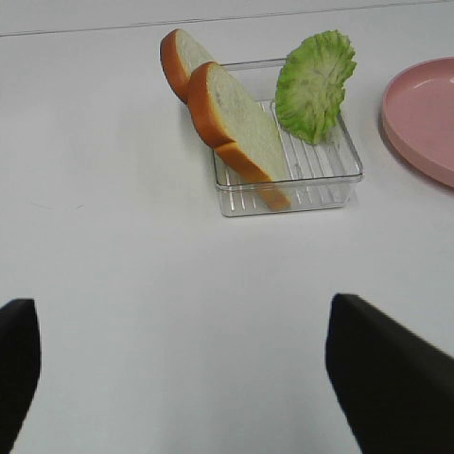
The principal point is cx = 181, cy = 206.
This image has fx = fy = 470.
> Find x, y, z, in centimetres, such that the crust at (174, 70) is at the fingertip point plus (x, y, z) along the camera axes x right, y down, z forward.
[-0.7, -15.5, 30.2]
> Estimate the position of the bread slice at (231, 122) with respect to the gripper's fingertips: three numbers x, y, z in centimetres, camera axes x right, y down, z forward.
[4.3, -10.5, 28.6]
